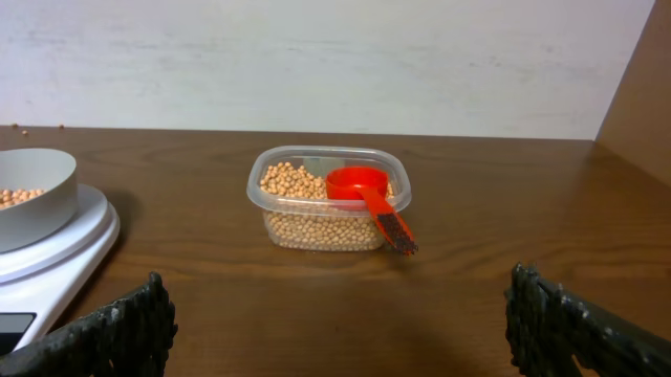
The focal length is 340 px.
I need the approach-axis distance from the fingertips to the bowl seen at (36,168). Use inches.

The bowl seen at (36,168) is 9.3in ahead.

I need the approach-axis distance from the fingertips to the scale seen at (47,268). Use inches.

6.1in ahead.

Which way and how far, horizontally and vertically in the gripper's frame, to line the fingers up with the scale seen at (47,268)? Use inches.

The gripper should go 9.4in to the left and 4.3in down.

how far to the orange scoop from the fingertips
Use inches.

Distance is 10.9in.

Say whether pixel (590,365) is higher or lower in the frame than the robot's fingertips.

In the frame, pixel (590,365) appears lower than the robot's fingertips.

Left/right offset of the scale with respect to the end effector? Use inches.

Best guess: 9.4in to the left.

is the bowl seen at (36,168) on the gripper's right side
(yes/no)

No.

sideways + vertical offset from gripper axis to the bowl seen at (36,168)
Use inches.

The sideways and vertical offset from the gripper's axis to the bowl seen at (36,168) is 11.6in to the left and 2.0in down.

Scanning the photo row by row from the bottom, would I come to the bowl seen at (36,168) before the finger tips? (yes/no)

No.

